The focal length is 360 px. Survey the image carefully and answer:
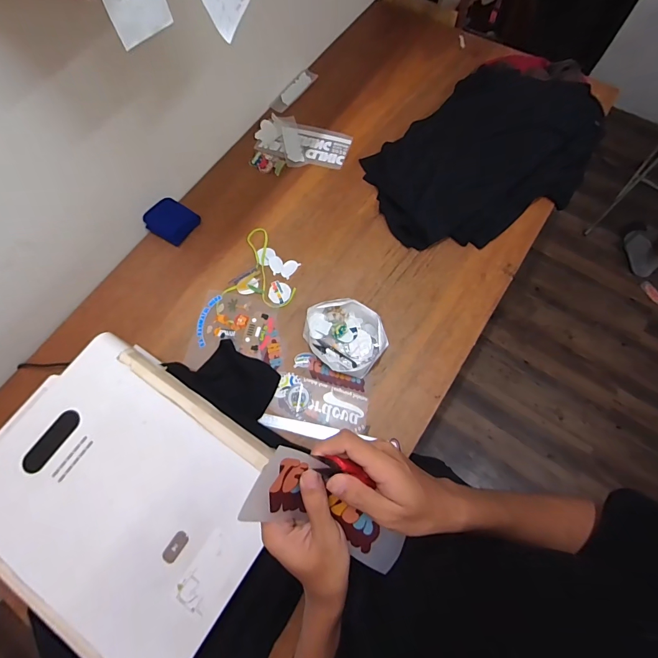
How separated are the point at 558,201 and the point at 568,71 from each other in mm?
410

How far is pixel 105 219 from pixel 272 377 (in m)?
0.602

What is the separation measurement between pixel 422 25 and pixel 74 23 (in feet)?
3.688

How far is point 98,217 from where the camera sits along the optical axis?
0.912m

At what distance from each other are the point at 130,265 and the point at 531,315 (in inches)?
66.45

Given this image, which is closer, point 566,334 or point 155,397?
point 155,397

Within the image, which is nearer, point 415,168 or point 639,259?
point 415,168

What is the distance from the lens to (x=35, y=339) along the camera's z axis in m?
0.900

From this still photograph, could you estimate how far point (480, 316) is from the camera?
890 mm

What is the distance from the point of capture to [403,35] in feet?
4.120

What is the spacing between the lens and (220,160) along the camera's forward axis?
109.0 cm

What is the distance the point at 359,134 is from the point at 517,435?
137.5 centimetres

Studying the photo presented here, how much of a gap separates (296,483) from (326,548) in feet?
0.199

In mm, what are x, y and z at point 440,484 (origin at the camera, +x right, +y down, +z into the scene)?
(104, 145, 333)

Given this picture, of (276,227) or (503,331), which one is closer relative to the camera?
(276,227)

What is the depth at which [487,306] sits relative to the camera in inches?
35.45

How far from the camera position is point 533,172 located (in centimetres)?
97.7

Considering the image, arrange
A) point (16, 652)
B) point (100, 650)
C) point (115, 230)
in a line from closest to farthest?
point (100, 650), point (115, 230), point (16, 652)

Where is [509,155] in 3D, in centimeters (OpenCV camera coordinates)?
(48.9, -47.1, 96.5)

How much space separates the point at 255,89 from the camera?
1.091 meters

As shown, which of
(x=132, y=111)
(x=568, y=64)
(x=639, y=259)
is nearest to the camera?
(x=132, y=111)

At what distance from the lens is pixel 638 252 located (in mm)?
1791

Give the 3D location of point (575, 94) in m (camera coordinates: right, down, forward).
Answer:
(0.688, -0.653, 0.994)
